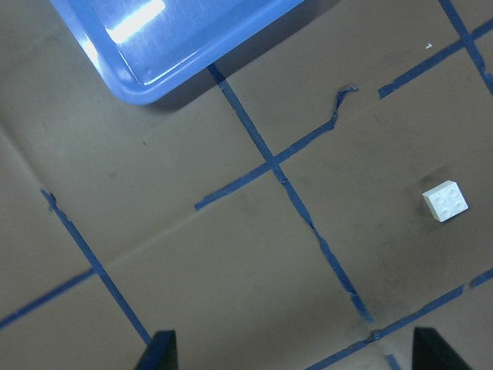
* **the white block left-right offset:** Right: 17.7 centimeters.
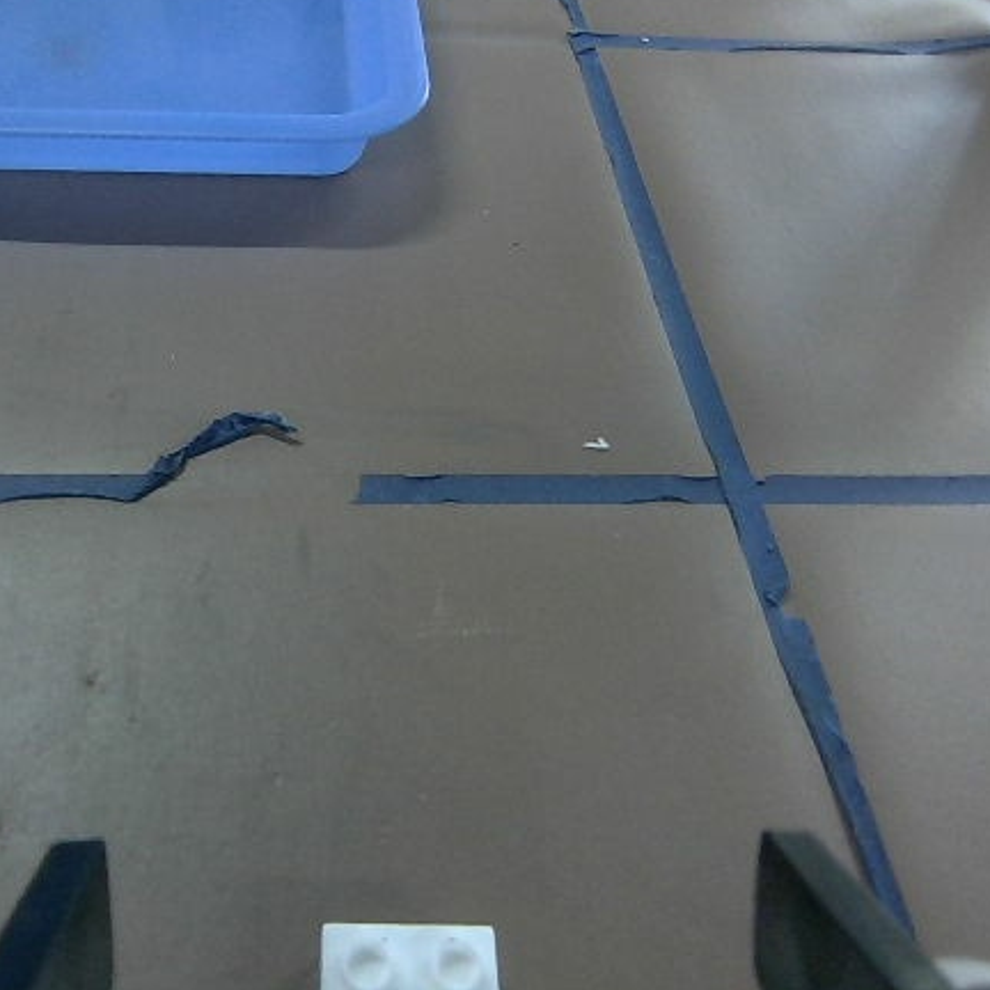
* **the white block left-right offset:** Left: 0.5 centimeters.
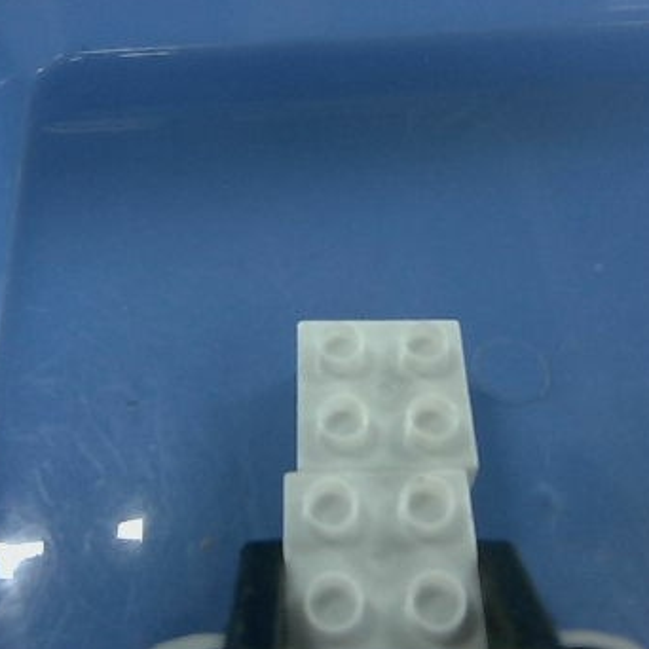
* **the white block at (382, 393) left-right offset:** Right: 0.1 centimeters.
